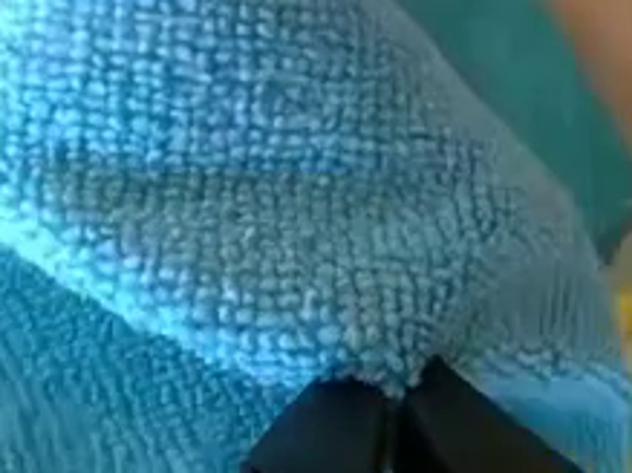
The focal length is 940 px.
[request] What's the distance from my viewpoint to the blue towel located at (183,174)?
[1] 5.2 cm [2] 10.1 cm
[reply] 2
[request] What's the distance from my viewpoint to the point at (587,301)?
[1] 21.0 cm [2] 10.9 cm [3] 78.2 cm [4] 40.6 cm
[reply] 2
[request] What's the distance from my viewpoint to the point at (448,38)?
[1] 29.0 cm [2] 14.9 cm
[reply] 1
